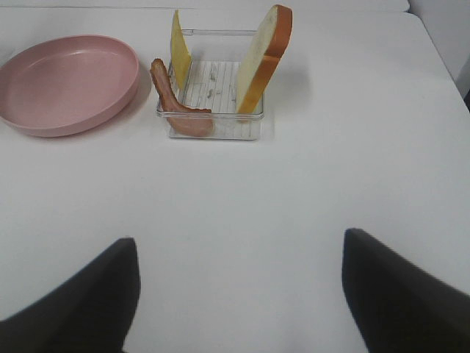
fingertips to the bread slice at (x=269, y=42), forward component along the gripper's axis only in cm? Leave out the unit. 33.5
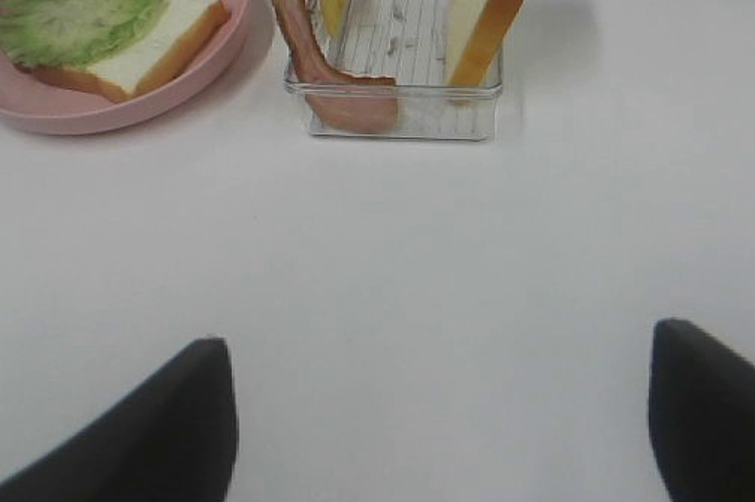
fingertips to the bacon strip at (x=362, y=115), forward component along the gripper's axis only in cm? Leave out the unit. 35.1
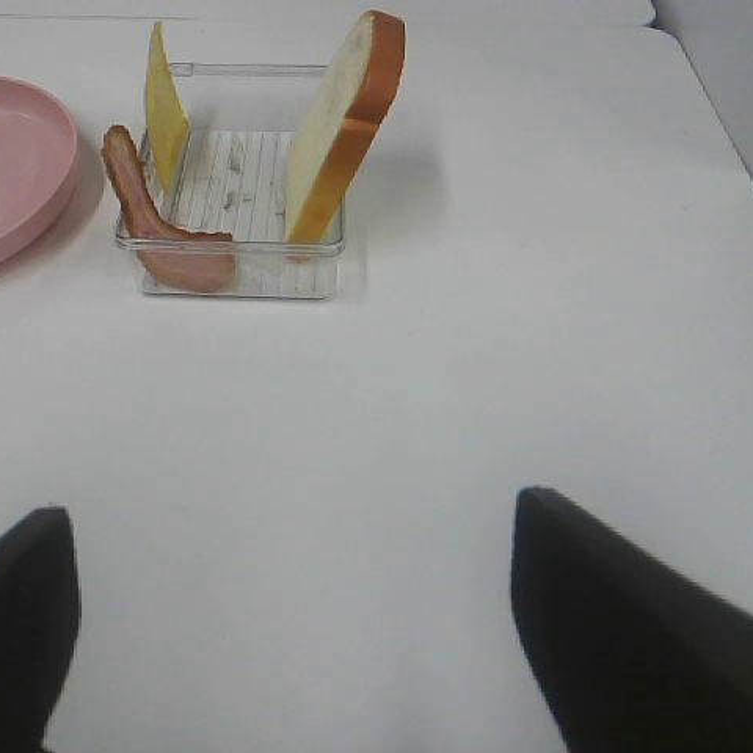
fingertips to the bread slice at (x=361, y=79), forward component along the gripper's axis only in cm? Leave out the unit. 33.5
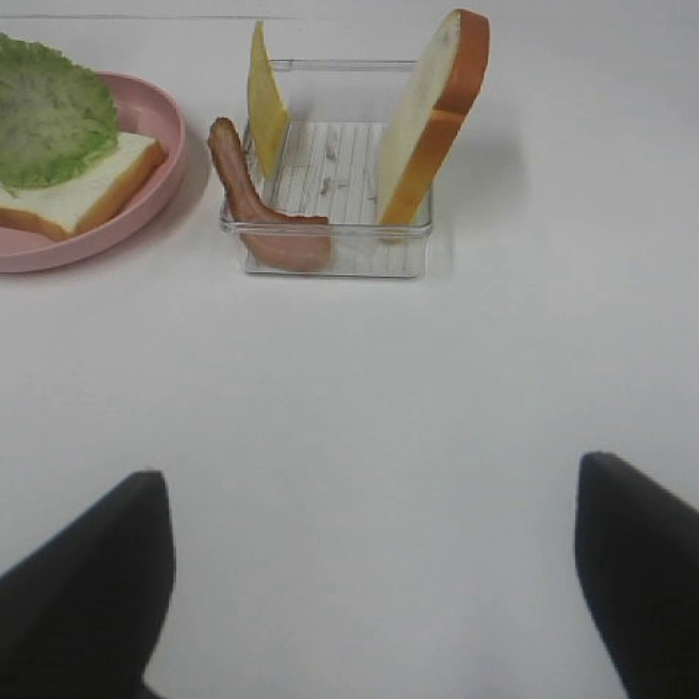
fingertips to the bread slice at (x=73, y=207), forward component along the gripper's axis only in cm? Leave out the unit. 39.1
